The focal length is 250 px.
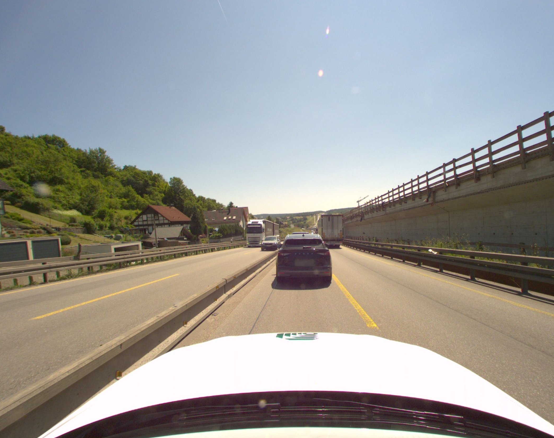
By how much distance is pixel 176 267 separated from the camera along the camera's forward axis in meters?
13.7

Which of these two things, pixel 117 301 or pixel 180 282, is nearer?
pixel 117 301

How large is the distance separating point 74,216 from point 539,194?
6835 cm

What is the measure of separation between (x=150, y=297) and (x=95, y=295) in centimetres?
175

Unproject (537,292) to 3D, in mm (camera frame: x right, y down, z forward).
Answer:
(6589, 1836, 5894)

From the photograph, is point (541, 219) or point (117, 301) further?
point (541, 219)

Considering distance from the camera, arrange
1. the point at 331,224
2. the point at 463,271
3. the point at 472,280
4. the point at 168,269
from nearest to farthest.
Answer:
1. the point at 472,280
2. the point at 463,271
3. the point at 168,269
4. the point at 331,224

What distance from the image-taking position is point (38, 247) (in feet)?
89.7

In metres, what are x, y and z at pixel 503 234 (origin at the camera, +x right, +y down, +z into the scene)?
(11.29, 0.75, 11.89)

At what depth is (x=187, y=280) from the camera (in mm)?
9499

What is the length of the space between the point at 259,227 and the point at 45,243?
23.5 metres

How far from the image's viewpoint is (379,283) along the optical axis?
7697mm

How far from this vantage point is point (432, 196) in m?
16.7

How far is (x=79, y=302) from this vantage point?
658cm

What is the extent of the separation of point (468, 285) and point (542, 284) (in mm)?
1732

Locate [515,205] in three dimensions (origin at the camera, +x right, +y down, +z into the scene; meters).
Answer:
(11.12, -0.61, 11.18)

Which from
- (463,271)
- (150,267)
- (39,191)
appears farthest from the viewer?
(39,191)

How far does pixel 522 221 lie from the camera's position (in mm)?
10854

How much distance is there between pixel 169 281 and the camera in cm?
939

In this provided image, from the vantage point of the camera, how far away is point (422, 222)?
20306 mm

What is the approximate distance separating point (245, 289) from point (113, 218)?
6874 cm

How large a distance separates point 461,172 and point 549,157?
496 cm

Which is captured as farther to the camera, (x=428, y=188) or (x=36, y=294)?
(x=428, y=188)
